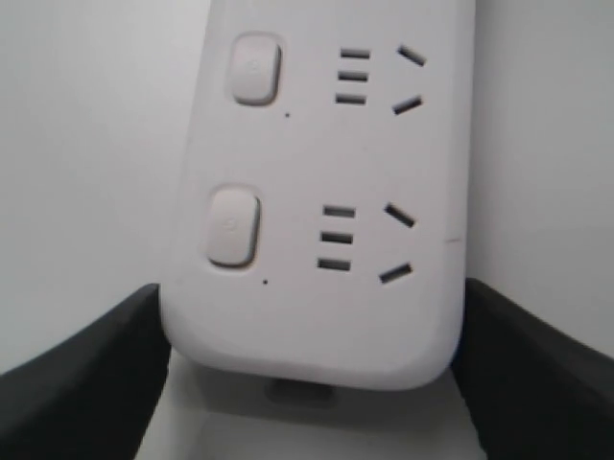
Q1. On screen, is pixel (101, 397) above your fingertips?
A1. No.

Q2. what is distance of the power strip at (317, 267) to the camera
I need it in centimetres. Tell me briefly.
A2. Around 10.8 cm.

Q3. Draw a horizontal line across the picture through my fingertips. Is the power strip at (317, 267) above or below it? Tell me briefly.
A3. The power strip at (317, 267) appears above the fingertips in the picture.

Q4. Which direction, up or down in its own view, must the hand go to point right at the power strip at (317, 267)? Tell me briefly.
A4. Move the hand up.

